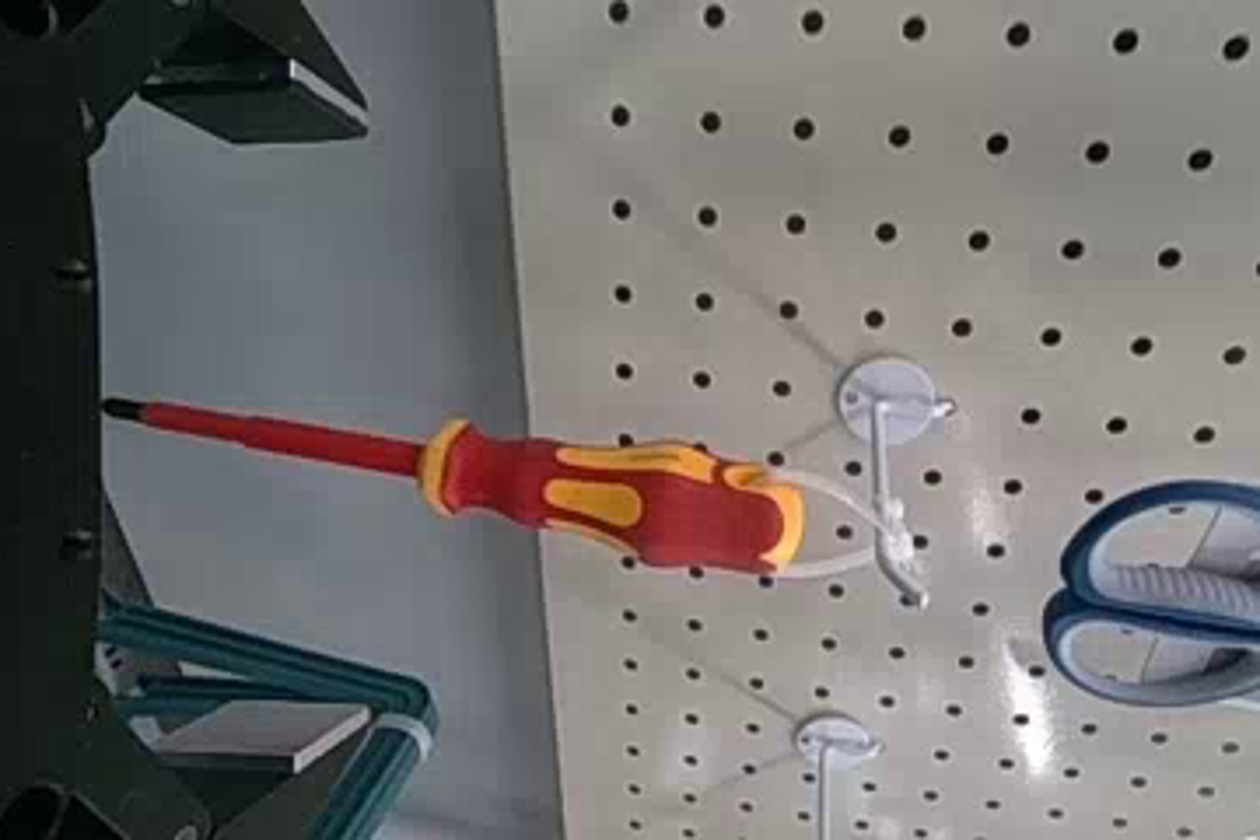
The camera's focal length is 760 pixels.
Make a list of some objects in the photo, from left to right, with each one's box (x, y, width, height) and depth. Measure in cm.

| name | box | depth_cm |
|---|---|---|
| red yellow screwdriver | [102, 399, 703, 175] | 18.6 |
| white metal hook | [794, 714, 88, 126] | 34.4 |
| white metal hook | [836, 357, 120, 252] | 26.3 |

